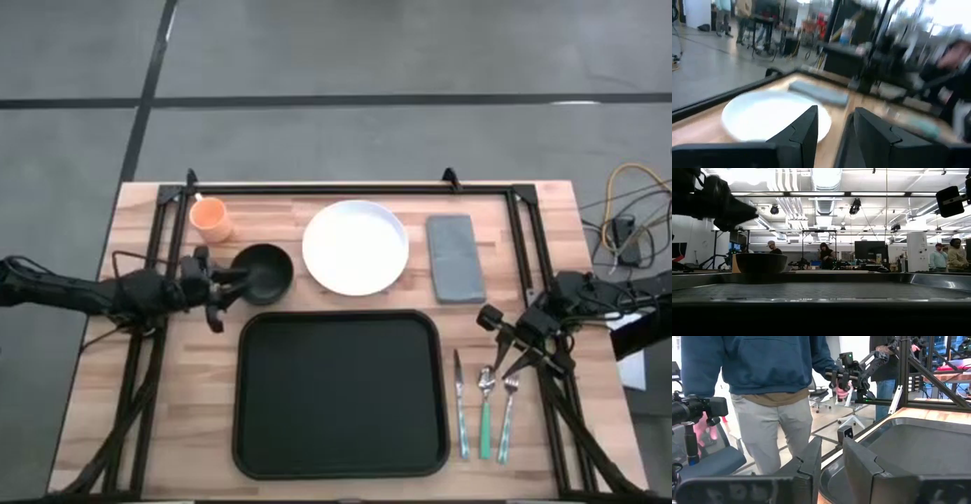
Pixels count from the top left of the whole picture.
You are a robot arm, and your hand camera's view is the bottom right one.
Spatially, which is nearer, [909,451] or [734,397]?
[909,451]

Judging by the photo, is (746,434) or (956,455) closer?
(956,455)

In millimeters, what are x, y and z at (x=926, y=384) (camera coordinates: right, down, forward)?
(1148, -394, 1641)

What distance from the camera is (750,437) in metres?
0.649

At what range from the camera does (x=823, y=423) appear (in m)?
2.789

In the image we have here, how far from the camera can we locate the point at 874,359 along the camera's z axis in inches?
32.78

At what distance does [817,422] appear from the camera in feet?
9.461

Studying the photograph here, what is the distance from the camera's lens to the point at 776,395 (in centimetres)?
62.6

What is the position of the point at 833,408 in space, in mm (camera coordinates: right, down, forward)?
(289, -277, 3566)

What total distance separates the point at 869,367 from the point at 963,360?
1.297 m

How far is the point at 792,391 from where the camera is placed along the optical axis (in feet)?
2.122

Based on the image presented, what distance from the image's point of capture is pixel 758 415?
627 millimetres

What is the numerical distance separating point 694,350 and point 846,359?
61.2 cm

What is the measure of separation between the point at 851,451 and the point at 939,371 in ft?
6.481

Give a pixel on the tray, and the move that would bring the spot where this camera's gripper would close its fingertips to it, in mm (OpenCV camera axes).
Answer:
[915, 445], offset (250, 53, 304)

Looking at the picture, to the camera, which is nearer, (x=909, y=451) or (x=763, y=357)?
(x=909, y=451)

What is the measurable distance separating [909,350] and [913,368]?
20.7 centimetres

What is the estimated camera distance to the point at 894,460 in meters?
0.371
